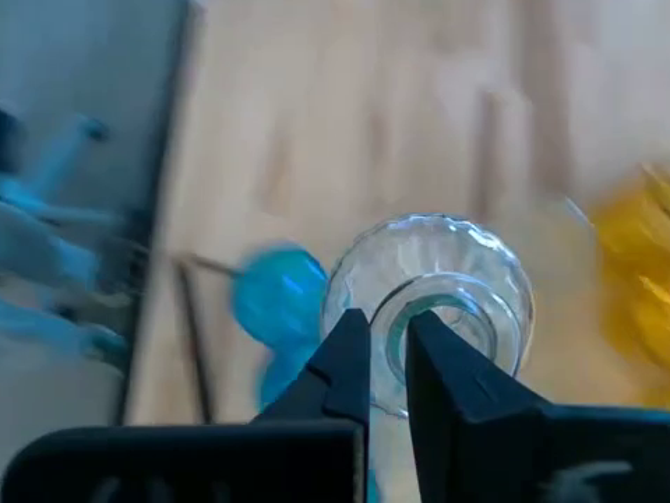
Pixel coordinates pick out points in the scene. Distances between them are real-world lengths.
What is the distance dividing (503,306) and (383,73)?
40.1 cm

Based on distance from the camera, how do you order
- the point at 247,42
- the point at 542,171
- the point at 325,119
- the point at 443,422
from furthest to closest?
the point at 247,42
the point at 325,119
the point at 542,171
the point at 443,422

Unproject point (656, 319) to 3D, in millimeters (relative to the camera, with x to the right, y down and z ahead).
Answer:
(188, 40, 261)

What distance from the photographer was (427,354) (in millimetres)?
79

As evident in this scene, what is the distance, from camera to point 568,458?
0.04 m

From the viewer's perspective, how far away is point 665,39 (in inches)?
16.16

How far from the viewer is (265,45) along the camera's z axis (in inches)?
19.72

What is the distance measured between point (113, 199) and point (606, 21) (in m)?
1.45

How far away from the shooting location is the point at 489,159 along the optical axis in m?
0.43

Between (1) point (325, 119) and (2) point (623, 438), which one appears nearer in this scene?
(2) point (623, 438)

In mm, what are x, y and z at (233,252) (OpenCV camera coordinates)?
(-103, 1, 466)

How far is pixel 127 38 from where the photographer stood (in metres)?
1.60

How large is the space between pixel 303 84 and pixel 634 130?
321 mm

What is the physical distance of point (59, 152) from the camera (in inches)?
57.78

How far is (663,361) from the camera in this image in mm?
266

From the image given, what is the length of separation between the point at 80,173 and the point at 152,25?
0.57 m

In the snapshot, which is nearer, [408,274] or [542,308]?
[408,274]
